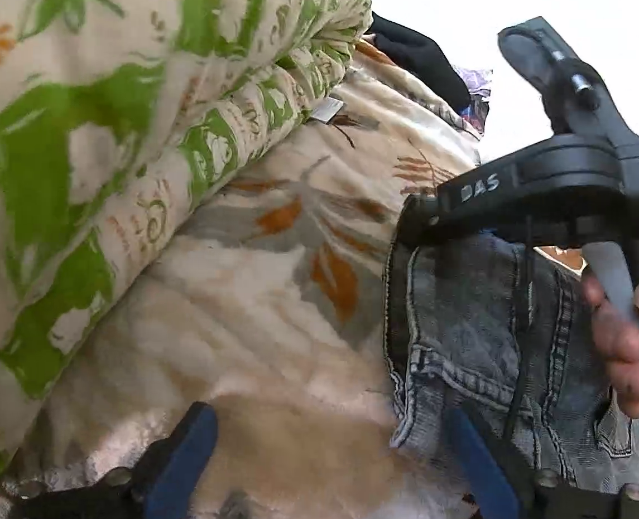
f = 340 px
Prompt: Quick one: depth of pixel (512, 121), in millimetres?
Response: The camera is 386 mm from pixel (512, 121).

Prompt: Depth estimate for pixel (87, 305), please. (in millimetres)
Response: Around 84 mm.

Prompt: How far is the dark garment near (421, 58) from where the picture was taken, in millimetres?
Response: It's about 426 mm away.

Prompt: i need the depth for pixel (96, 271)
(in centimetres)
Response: Its depth is about 9 cm.

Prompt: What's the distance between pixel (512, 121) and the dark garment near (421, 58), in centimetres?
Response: Estimated: 16 cm.

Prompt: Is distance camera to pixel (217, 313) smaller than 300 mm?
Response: Yes

